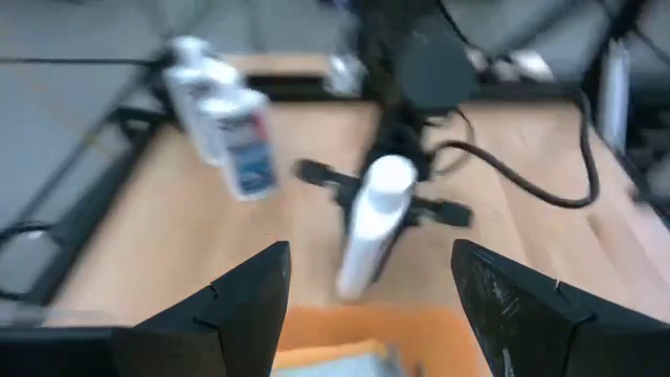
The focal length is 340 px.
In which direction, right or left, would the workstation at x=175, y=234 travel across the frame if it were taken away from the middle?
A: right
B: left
B: left
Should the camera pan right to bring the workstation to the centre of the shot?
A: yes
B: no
B: no
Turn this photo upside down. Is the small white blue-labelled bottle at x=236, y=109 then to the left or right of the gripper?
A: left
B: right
B: right
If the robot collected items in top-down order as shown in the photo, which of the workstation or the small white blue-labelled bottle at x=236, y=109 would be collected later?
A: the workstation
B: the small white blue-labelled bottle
A: the workstation
